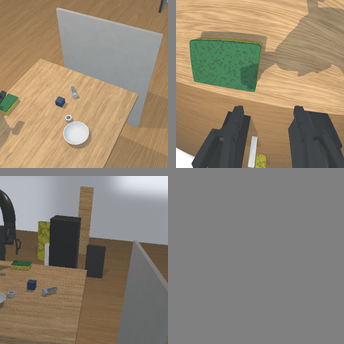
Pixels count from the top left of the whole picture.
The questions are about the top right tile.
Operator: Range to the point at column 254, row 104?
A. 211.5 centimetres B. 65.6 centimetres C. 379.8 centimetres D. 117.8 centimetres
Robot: D
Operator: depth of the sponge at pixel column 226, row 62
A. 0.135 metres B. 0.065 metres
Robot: A
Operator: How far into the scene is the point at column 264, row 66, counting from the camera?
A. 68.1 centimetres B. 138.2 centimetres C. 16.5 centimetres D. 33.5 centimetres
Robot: C
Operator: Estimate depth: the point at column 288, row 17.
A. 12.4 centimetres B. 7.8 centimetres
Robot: A
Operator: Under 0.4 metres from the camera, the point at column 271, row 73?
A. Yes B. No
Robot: A
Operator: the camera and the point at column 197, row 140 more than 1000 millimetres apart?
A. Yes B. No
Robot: A
